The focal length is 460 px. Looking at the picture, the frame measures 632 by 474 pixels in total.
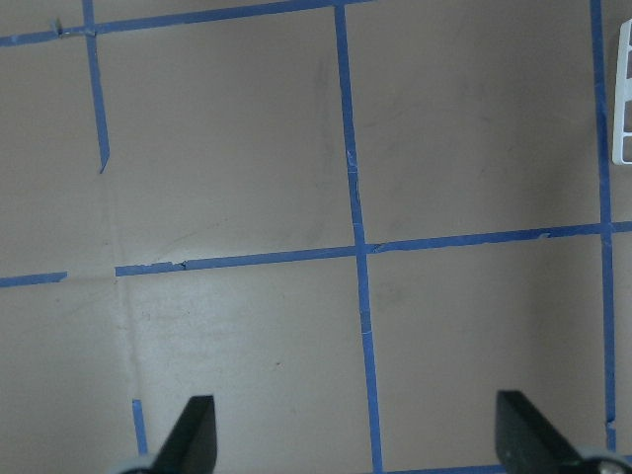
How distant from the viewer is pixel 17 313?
476 millimetres

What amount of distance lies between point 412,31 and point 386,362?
326mm

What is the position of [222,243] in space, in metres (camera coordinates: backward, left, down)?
(-0.460, 0.100, 0.009)

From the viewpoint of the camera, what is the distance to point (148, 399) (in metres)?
0.480

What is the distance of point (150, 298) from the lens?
1.537 feet

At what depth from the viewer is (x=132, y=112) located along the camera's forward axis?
450 millimetres

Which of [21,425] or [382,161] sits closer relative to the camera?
[382,161]

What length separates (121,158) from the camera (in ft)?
1.494

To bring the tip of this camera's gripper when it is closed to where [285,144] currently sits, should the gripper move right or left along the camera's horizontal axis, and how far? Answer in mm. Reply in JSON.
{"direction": "left", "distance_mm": 46}

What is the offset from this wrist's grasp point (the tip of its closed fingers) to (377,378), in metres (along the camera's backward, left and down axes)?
(-0.307, -0.047, 0.088)

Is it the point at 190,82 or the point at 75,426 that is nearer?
the point at 190,82

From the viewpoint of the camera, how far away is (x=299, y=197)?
1.483 feet

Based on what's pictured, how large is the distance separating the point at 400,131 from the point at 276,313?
0.218m

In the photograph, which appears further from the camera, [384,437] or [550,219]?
[384,437]

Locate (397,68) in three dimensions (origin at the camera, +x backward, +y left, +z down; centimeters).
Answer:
(-43.6, -7.2, -15.8)

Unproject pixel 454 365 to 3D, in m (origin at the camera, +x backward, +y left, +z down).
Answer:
(-0.462, -0.135, 0.134)

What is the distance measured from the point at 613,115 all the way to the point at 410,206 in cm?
21.0

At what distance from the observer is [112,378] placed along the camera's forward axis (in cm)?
47.9

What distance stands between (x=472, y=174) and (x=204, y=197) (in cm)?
26.4

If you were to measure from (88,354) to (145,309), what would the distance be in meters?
0.080

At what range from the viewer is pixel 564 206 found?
1.450 ft

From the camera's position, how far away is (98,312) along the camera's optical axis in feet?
1.550

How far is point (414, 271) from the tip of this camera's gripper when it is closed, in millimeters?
307

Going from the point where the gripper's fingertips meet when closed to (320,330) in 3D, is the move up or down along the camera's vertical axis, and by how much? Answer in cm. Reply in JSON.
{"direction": "down", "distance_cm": 3.8}

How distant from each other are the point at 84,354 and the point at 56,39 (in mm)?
318
